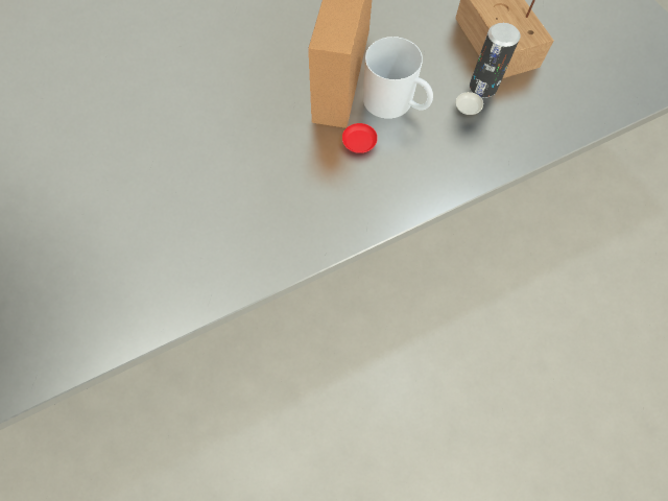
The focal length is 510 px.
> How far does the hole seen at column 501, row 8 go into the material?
0.004 m
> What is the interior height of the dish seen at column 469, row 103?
0.010 m
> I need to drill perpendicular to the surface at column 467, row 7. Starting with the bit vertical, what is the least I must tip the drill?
89°
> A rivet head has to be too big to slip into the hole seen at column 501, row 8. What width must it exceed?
0.030 m
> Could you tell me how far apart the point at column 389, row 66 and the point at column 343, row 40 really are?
0.193 m
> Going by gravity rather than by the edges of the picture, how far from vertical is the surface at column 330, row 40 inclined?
90°
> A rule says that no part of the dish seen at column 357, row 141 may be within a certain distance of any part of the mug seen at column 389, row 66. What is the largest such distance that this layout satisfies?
0.034 m
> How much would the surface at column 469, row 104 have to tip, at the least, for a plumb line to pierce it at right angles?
1°
